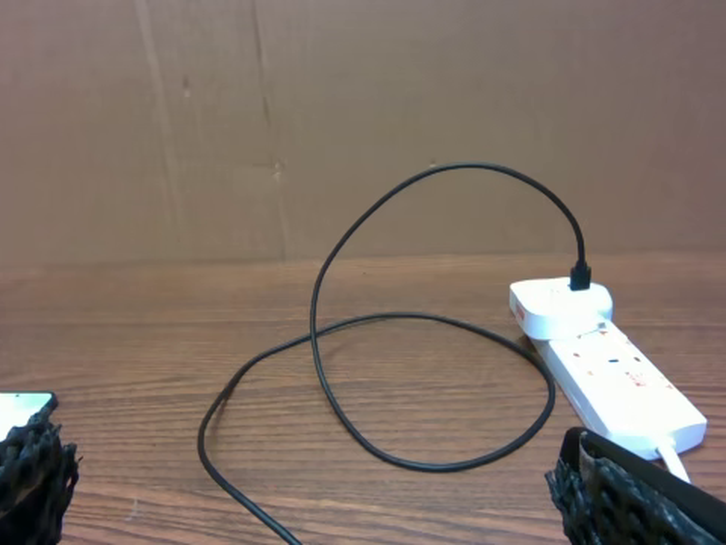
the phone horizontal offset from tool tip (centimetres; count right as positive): -27.3
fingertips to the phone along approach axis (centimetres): 25.1
